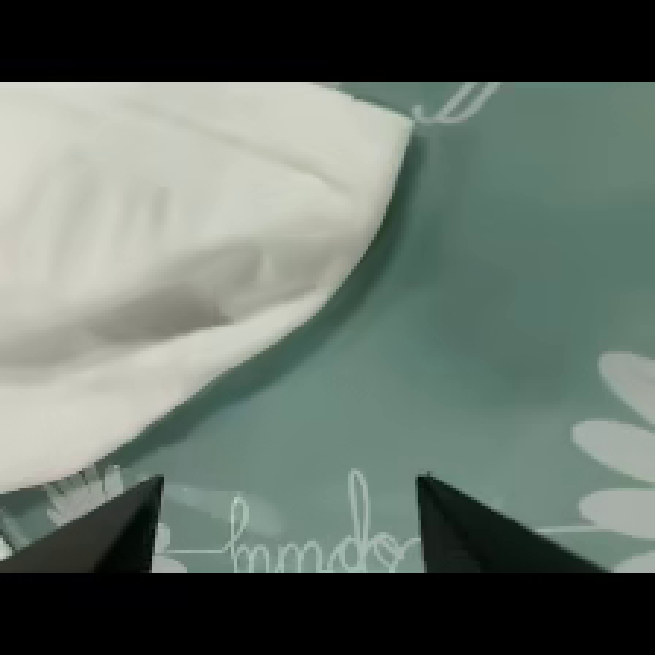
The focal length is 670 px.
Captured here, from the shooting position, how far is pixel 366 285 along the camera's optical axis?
209mm

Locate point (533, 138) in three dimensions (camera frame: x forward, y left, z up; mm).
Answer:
(163, -60, 55)

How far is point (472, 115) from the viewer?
0.560 ft

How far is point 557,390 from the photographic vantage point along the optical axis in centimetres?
18.4

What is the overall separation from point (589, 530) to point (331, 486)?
0.091 m

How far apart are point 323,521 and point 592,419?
116mm

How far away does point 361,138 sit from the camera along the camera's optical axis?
0.188 metres

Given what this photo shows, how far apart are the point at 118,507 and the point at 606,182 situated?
0.141m

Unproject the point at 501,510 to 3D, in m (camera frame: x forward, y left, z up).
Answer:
(0.210, -0.068, -0.046)

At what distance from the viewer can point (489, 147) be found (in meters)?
0.170

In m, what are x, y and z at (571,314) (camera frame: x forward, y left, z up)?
(0.174, -0.074, 0.013)

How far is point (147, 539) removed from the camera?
0.179 m

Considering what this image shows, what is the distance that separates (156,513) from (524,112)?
14.1cm

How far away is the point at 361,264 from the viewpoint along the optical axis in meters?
0.208

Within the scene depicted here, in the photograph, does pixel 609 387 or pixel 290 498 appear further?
pixel 290 498

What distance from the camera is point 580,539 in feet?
0.648

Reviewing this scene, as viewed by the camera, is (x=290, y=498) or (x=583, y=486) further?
(x=290, y=498)

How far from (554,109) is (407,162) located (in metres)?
0.041

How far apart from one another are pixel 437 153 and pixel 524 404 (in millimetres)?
75

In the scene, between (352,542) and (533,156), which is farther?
(352,542)

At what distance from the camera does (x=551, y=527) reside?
0.662 feet
